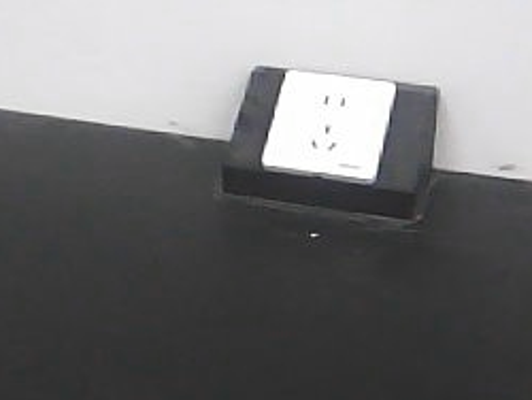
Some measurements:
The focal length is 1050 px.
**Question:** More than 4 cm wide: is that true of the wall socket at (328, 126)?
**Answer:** yes

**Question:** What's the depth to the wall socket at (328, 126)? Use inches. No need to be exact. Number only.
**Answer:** 30

